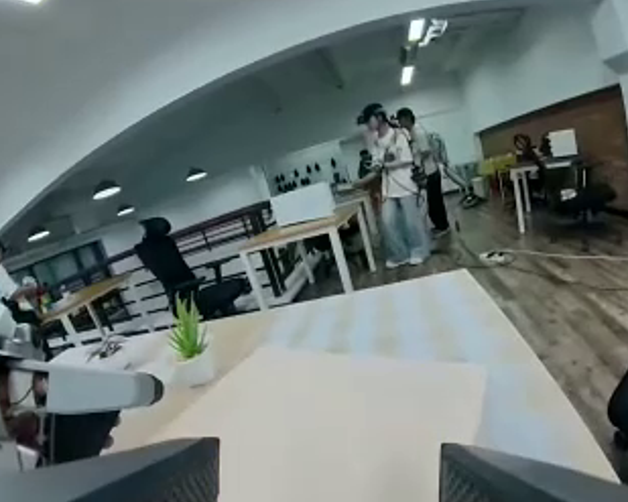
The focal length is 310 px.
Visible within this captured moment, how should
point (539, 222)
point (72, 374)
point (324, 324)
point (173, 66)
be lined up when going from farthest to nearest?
point (539, 222) > point (173, 66) > point (324, 324) > point (72, 374)

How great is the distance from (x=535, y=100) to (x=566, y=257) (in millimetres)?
2678

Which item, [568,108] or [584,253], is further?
[568,108]

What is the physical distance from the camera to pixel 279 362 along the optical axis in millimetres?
296

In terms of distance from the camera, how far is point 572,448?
0.15 metres

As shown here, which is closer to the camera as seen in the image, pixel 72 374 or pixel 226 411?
pixel 72 374

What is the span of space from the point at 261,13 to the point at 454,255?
2.77 meters

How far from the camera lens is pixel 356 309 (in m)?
0.51

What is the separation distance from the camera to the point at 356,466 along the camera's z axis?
0.514 ft

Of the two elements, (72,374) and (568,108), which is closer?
(72,374)

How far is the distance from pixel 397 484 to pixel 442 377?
93 mm

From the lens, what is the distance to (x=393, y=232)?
10.291 feet

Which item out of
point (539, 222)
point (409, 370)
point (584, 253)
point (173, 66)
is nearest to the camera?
point (409, 370)

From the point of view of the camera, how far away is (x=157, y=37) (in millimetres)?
2408

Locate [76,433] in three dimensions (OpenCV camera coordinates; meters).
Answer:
(-0.174, 0.125, 0.166)

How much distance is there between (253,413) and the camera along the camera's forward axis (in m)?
0.23

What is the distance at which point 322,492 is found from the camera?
144mm

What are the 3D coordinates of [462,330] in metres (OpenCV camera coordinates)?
(0.188, 0.097, 0.357)

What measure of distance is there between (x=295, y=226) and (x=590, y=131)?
10.794ft

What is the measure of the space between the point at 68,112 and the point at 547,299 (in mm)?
4672

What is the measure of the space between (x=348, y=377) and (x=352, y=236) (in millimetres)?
3412

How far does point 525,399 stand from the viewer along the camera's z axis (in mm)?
217

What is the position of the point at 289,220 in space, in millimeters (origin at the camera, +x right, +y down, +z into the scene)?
(-190, -239, 2411)
